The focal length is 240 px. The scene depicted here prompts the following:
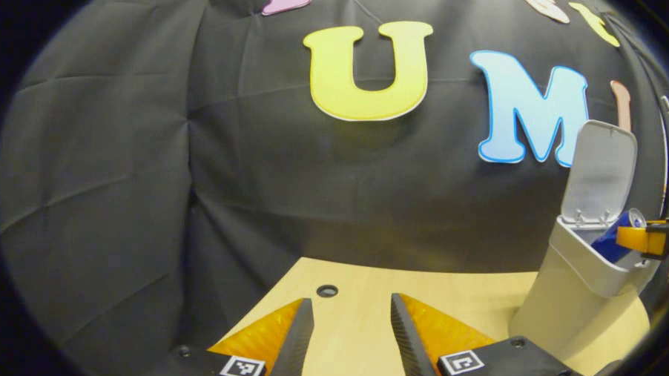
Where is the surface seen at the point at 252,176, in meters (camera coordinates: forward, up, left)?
(0.731, 0.042, 0.264)

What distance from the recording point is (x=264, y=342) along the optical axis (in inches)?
3.28

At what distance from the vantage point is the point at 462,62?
1.494 ft

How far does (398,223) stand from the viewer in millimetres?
623

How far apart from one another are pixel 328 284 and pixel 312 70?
2.290 feet

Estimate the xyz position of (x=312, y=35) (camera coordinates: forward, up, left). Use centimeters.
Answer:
(56.3, 51.3, 7.1)

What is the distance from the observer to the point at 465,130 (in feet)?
1.616

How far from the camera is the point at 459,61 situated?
457 millimetres

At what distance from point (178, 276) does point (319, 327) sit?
64.5 centimetres

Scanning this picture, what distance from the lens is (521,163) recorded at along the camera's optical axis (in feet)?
1.466

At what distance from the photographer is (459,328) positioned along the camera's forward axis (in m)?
0.079

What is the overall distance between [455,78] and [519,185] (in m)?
0.343

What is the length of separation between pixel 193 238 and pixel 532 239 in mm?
1205

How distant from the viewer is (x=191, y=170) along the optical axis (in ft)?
2.711

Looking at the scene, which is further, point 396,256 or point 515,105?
point 396,256

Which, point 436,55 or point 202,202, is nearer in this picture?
point 436,55
